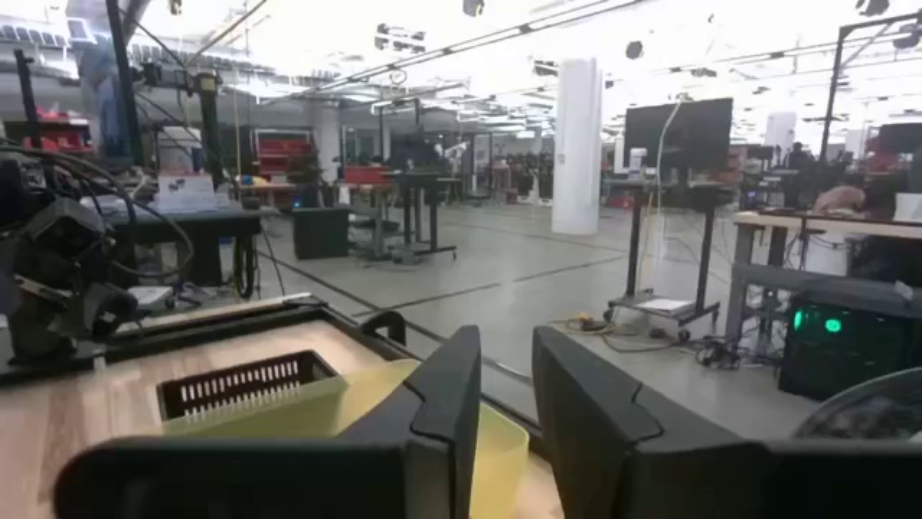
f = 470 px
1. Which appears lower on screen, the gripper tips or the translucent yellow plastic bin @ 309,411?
the translucent yellow plastic bin @ 309,411
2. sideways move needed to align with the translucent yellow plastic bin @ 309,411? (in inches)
6.1 to the left
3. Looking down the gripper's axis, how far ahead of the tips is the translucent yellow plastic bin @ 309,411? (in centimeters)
26.1
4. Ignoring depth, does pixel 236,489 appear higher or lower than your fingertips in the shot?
lower
